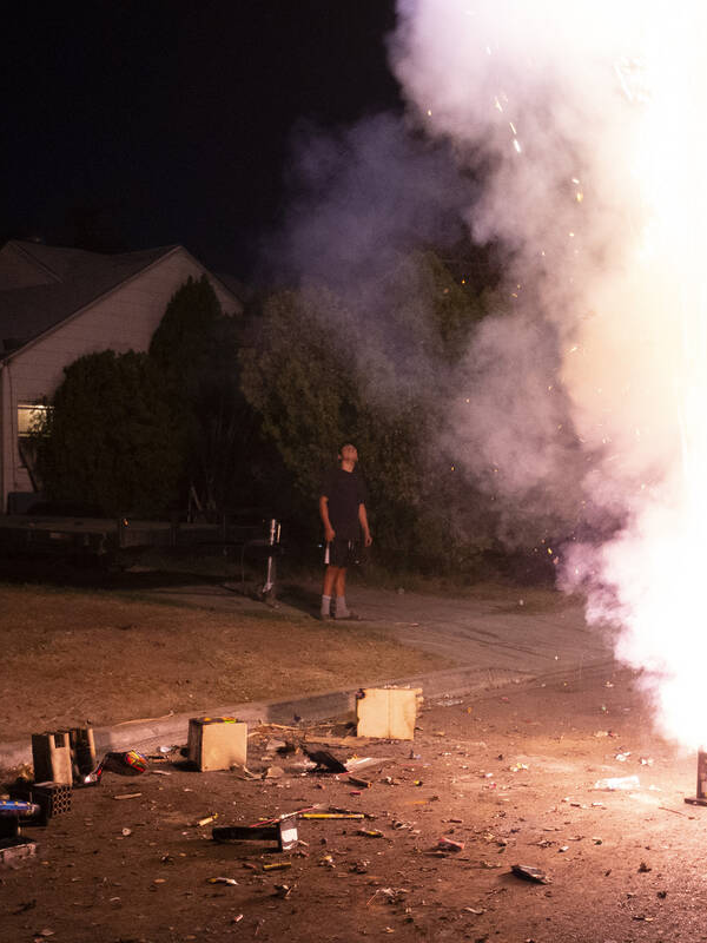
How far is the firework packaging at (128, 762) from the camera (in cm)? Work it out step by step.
Edges: (101, 764), (148, 764)
Physical size ≈ 29.1 cm
Size in the image = 148 - 101 = 47 px
Focal length ≈ 1140 px
Depth = focal length · physical size / size in the image = 1140 · 29.1 / 47 = 705.8 cm
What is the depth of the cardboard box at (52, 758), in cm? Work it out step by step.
Edges: (53, 731), (53, 783)
Physical size ≈ 29.5 cm
Size in the image = 783 - 731 = 52 px
Depth = focal length · physical size / size in the image = 1140 · 29.5 / 52 = 646.7 cm
